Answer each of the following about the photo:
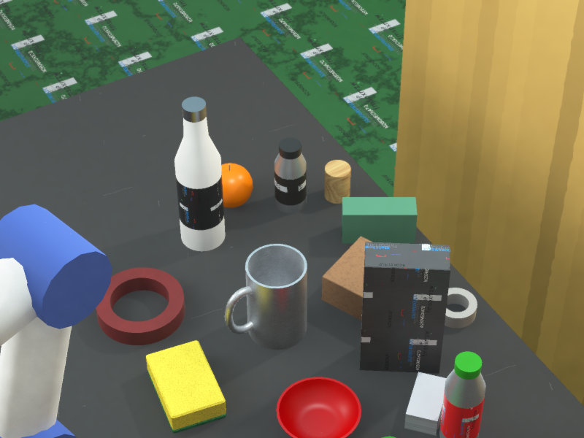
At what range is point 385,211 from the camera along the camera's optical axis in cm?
181.8

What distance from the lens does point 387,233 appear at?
1.837 m

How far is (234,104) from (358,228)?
0.345m

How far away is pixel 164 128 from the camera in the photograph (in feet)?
6.643

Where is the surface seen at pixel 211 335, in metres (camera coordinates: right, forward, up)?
(-0.102, 1.735, -0.148)

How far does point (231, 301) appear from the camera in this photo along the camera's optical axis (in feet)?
5.430

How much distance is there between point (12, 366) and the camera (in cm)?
129.5

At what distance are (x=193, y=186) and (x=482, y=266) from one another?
0.849 metres

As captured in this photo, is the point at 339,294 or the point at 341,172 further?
the point at 341,172

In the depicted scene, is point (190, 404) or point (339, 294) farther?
point (339, 294)

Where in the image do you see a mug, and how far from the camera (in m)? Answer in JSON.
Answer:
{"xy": [271, 304], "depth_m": 1.659}

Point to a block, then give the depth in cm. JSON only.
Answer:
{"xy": [379, 219], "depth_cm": 181.8}

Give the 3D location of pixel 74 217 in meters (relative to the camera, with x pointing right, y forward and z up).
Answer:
(-0.301, 1.890, 0.003)

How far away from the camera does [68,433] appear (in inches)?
53.31

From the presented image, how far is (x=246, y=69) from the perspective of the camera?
2.124m

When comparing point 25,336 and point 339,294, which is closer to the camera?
point 25,336

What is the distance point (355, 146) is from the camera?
3083mm

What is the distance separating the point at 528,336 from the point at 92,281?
130.2cm

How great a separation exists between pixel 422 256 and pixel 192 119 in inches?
13.57
